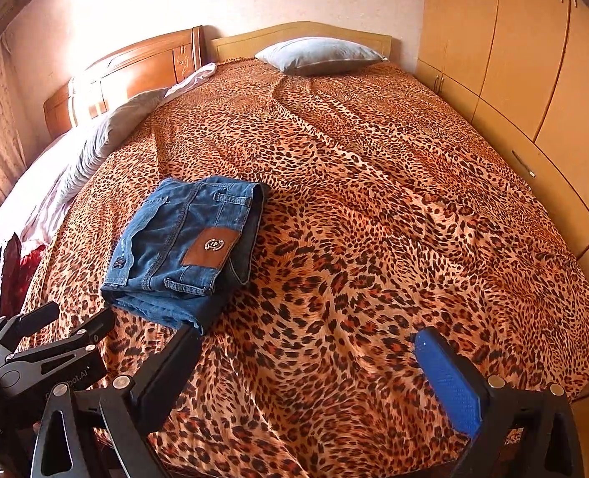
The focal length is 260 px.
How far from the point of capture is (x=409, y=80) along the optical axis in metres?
0.886

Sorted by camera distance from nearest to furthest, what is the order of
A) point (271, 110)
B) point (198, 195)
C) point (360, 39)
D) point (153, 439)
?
point (153, 439) < point (198, 195) < point (271, 110) < point (360, 39)

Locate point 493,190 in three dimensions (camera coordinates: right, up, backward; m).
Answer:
(0.404, 0.107, -0.403)

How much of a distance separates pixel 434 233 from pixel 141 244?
417 millimetres

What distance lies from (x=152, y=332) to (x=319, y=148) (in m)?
0.437

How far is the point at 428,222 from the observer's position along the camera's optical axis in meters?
0.357

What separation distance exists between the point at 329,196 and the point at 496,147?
2.878 ft

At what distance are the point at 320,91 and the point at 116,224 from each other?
695 mm

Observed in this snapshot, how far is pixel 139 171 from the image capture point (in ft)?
1.642

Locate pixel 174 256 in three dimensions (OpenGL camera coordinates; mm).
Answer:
(-145, -20, -285)

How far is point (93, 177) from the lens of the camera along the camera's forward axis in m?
0.529

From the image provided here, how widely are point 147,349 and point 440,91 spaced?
1.623 m

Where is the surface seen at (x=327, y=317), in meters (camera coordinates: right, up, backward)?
(0.036, -0.088, -0.275)

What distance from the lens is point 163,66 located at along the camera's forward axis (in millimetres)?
1254

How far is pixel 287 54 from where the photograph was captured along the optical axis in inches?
31.75

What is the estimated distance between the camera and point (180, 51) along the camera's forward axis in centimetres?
120.4

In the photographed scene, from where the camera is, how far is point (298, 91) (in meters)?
0.738

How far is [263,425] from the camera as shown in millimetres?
205

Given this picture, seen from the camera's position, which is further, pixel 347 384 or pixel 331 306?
pixel 331 306

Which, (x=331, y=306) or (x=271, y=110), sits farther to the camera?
(x=271, y=110)

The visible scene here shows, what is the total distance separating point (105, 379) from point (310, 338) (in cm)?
27.0

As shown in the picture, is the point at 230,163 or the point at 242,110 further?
the point at 242,110

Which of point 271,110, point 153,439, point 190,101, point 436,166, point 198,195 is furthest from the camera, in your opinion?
point 190,101
